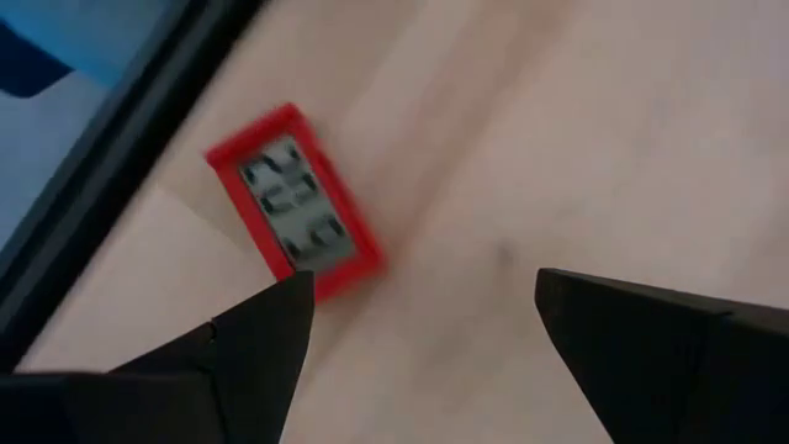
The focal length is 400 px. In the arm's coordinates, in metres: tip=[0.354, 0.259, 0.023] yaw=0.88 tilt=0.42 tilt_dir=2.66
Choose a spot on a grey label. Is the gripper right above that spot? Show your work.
Grey label: pixel (296, 222)
Spot straight below the gripper: (431, 278)
Error right in the picture ~ -0.044 m
Error up in the picture ~ 0.019 m
Picture right, in the arm's axes = (cos(yaw), sin(yaw)) = (cos(0.88), sin(0.88)) = (0.637, 0.771)
Picture up, in the arm's axes = (-sin(yaw), cos(yaw)) = (-0.771, 0.637)
Move = error right * picture right + error up * picture up = -0.044 * (0.637, 0.771) + 0.019 * (-0.771, 0.637) = (-0.043, -0.022) m
Target = tip + move = (0.354, 0.259) + (-0.043, -0.022) = (0.311, 0.237) m
Length of the move = sqrt((-0.043)**2 + (-0.022)**2) = 0.048 m
Lined up (within 0.02 m)? 0.048 >= 0.02, so no
